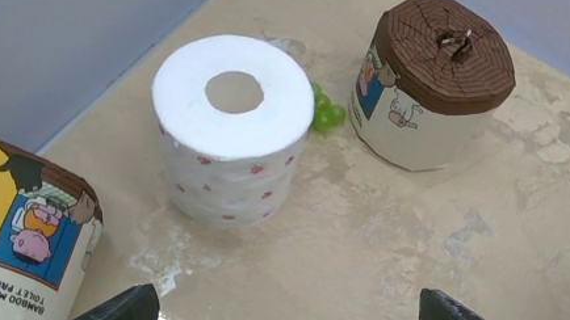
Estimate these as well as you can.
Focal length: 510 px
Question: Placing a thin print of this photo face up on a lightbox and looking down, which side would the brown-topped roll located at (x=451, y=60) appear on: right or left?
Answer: right

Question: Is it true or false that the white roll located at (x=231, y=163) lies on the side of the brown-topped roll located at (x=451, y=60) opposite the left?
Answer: false

